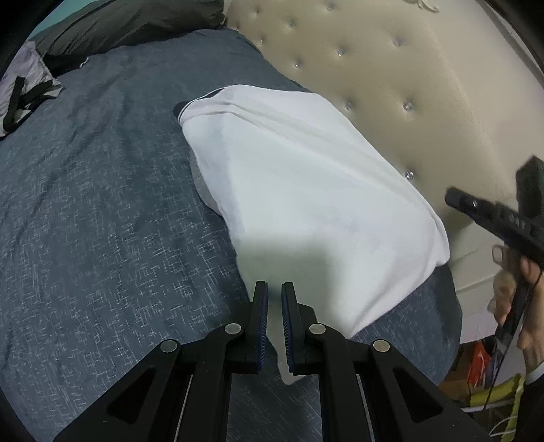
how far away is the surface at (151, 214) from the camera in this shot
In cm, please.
Roughly 19.9 cm from the viewpoint.
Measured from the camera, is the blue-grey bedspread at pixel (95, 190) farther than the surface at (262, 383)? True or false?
True
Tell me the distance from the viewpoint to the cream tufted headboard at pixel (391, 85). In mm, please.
Estimated at 273 mm.
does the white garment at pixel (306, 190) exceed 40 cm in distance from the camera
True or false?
False
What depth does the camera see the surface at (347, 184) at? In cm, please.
I'd say 18.3 cm.
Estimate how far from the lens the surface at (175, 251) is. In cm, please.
19.1 cm from the camera.
